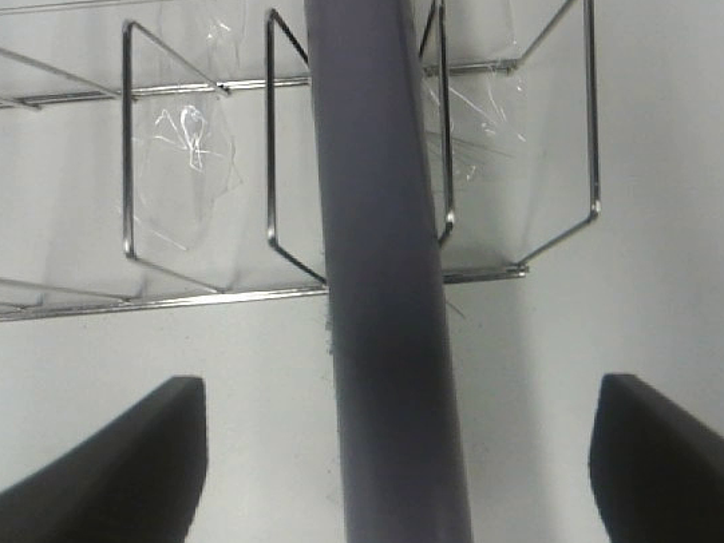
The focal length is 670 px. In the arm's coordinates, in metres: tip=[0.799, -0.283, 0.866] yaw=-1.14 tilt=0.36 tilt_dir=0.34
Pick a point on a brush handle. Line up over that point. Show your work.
Brush handle: pixel (379, 285)
Where the gripper would land: (390, 381)
Offset right in the image ≈ -0.003 m
Offset up in the image ≈ 0.022 m
Image right, in the arm's axes = (cos(yaw), sin(yaw)) = (cos(-1.14), sin(-1.14)) = (0.418, -0.909)
Image up, in the arm's axes = (-sin(yaw), cos(yaw)) = (0.909, 0.418)
Move = offset right × image right + offset up × image up = -0.003 × (0.418, -0.909) + 0.022 × (0.909, 0.418) = (0.019, 0.012) m
Target = tip + move = (0.799, -0.283) + (0.019, 0.012) = (0.818, -0.271) m
Distance to move = √(0.019² + 0.012²) = 0.022 m
Lined up already (within 0.02 m)? 0.022 ≥ 0.02, so no
